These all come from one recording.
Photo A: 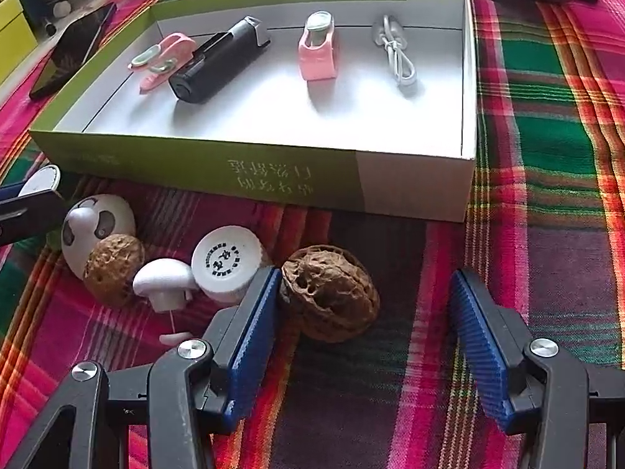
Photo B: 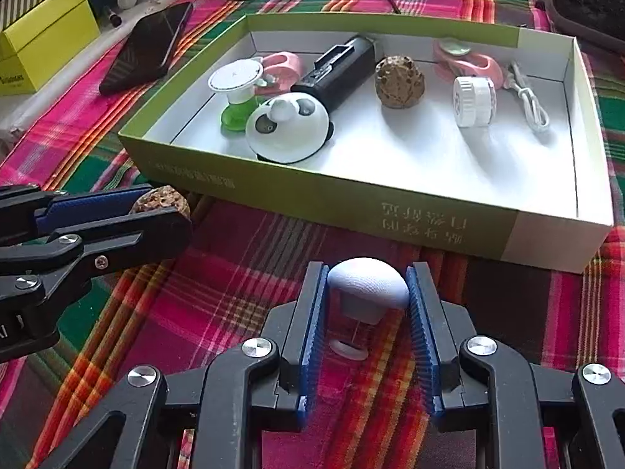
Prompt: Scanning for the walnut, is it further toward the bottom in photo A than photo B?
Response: Yes.

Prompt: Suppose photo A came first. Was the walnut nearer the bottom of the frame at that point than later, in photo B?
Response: Yes.

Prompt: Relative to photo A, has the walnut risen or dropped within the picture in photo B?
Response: Risen.

